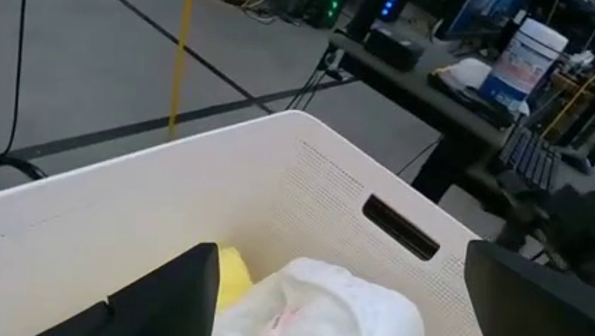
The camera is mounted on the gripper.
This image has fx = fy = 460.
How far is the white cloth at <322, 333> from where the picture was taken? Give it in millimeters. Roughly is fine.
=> 339 millimeters.
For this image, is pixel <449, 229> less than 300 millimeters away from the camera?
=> No.
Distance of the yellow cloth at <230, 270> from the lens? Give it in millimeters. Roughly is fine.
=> 442 millimeters.
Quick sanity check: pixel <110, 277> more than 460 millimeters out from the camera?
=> No.
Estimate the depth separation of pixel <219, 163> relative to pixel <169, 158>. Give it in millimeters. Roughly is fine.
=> 58 millimeters.
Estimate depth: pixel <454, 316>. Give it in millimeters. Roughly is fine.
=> 417 millimeters.
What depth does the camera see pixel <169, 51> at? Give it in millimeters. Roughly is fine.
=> 3013 millimeters.
